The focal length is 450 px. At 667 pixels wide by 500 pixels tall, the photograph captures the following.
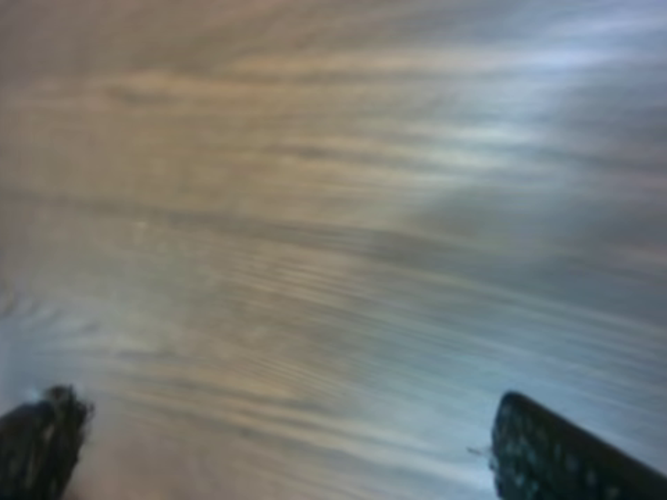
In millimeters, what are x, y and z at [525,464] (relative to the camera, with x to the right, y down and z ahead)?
(36, 40, 87)

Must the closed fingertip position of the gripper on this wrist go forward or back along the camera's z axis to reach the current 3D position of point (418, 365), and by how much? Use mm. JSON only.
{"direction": "forward", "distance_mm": 101}

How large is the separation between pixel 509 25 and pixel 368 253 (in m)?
0.10

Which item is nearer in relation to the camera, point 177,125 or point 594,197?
point 594,197

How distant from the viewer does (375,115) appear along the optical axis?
0.586ft

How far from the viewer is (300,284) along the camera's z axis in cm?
21.5

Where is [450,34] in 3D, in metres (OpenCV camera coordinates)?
(0.040, -0.075, 0.159)

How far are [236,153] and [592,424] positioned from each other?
0.598 feet

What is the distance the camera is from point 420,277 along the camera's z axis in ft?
0.61

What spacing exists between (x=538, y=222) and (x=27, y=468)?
0.16 metres

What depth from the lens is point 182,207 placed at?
24.0 centimetres

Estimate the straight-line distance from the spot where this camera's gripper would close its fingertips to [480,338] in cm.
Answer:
10.7

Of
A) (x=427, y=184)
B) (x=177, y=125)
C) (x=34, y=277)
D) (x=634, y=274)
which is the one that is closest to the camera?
(x=634, y=274)

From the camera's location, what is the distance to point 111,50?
0.783 feet

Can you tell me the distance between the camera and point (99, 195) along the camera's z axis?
0.893 feet

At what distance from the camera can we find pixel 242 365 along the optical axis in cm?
24.6

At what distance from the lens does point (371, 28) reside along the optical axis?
0.17 metres

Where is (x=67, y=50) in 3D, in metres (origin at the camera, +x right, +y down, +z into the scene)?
(-0.160, -0.120, 0.256)

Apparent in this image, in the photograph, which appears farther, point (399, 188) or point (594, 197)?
point (399, 188)

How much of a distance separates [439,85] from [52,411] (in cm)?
15.3

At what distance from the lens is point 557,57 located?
147 millimetres

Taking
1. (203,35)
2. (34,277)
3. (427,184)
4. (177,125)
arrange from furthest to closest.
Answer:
(34,277), (177,125), (203,35), (427,184)

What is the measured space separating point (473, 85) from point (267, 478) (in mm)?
230

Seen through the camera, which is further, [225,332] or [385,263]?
[225,332]

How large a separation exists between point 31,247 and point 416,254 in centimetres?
30.2

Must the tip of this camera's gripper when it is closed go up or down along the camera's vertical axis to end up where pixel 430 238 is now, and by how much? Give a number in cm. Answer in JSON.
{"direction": "up", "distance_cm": 3.9}

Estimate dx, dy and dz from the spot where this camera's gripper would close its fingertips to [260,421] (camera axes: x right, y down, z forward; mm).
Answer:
(-33, 61, 155)
